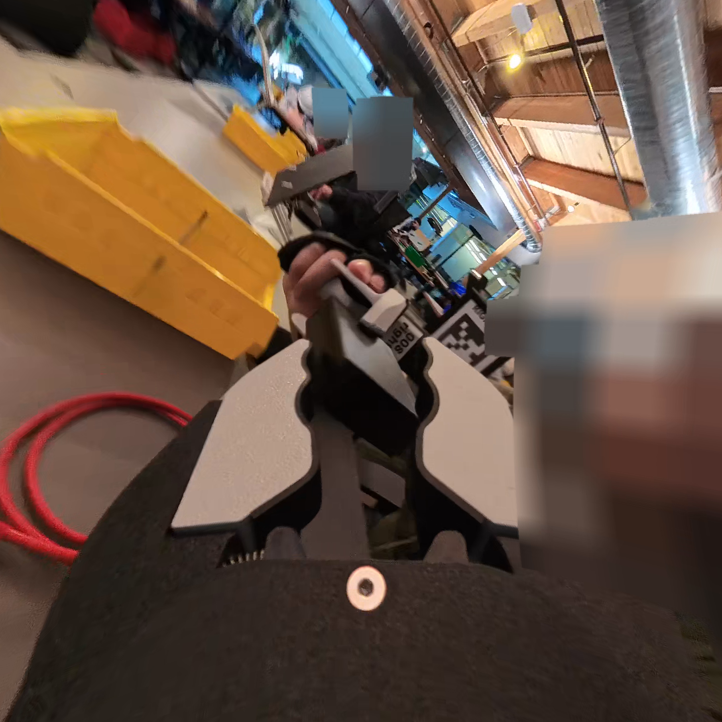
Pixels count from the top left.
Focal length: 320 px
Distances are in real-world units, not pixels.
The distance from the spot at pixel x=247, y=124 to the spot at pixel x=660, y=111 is 2.59 m.
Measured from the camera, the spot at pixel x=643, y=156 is 2.40 m away.
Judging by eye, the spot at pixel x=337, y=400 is 0.13 m from the camera.
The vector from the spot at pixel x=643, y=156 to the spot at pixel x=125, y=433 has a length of 3.56 m.
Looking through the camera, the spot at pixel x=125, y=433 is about 0.29 m away.
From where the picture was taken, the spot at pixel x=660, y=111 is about 2.04 m away.
